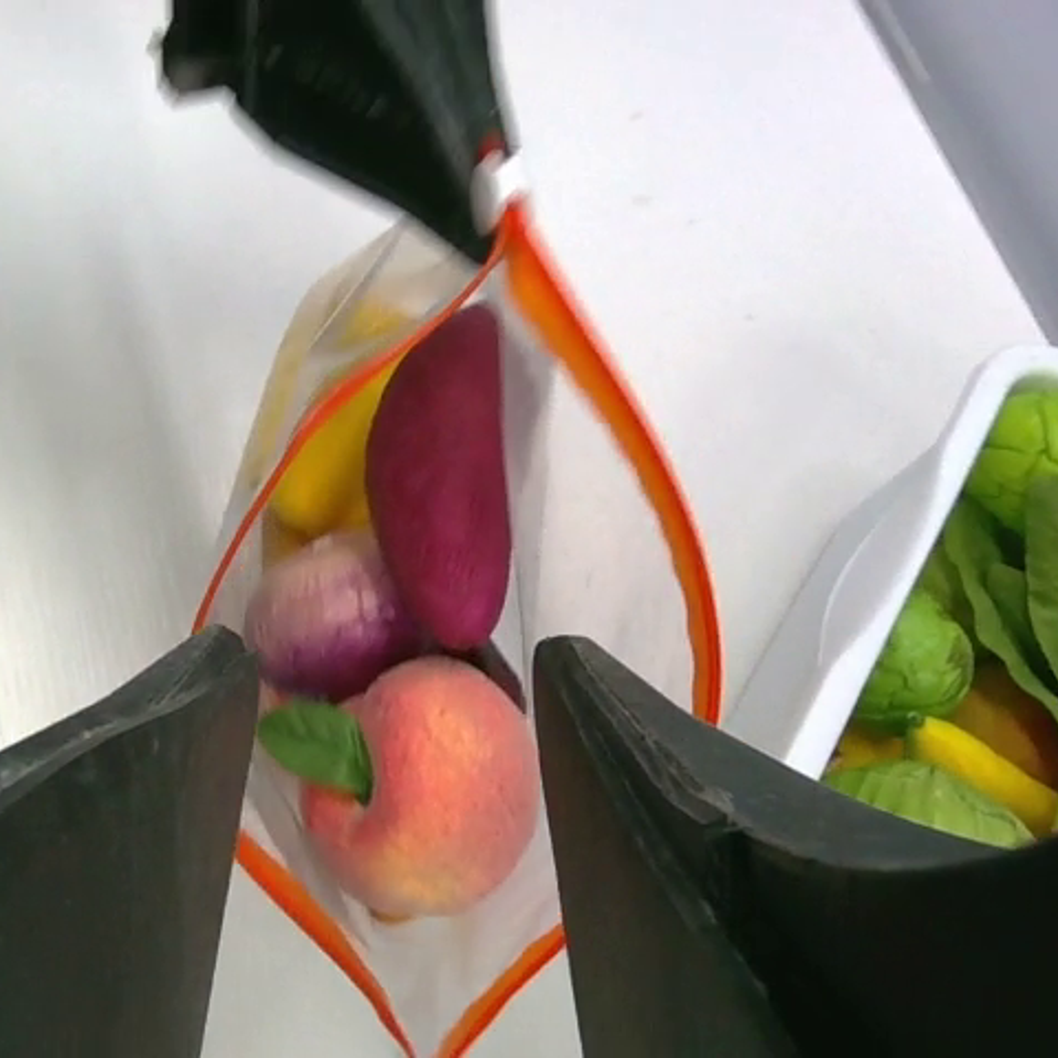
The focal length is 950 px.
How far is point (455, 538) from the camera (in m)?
0.27
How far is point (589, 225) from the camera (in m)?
0.60
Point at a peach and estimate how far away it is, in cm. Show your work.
Pixel: (419, 849)
Edges: (354, 699), (495, 885)
Size in pixels = sqrt((495 - 354)^2 + (885 - 699)^2) = 233 px
Actual size ≈ 6.6 cm
Depth = focal length * actual size / size in pixels = 950 * 6.6 / 233 = 26.9 cm
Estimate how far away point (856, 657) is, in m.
0.35
